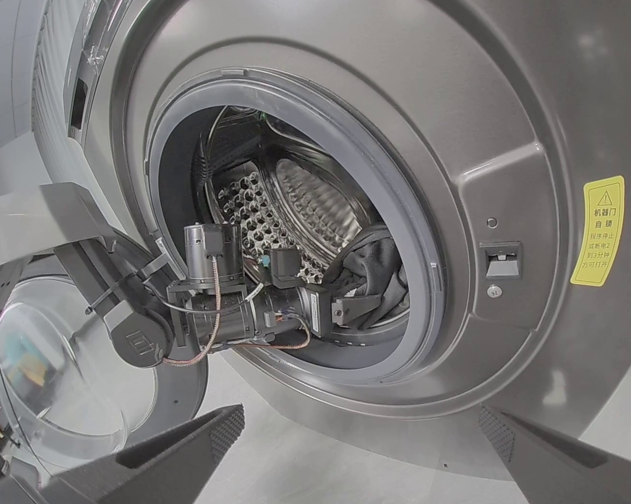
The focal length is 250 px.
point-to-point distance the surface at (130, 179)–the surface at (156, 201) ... 68 mm
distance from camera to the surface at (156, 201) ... 261 mm
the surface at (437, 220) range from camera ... 119 mm
